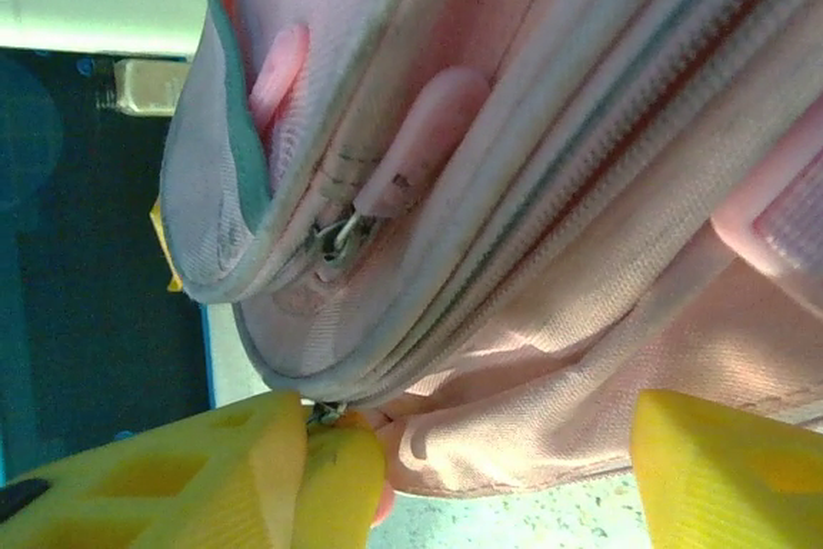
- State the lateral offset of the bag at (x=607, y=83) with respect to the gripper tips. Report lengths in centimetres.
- The sideways correction needed to align the end effector with the bag at (x=607, y=83) is 1.8 centimetres to the right.
